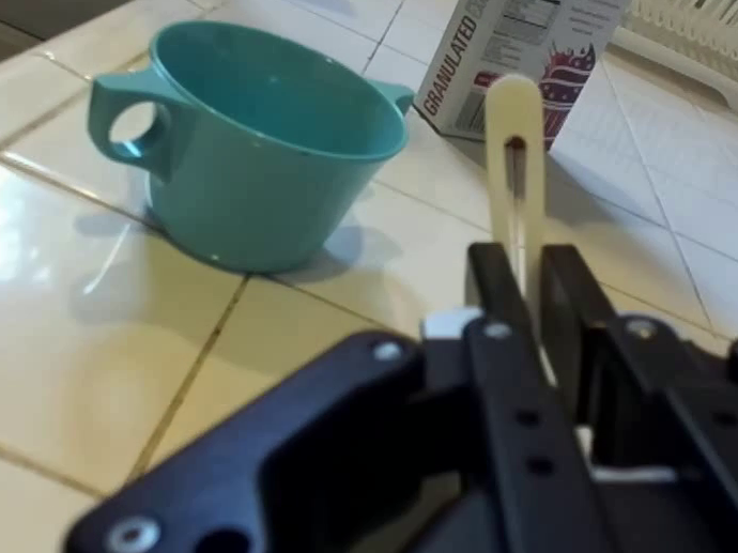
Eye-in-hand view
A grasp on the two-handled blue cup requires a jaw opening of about 0.09m.
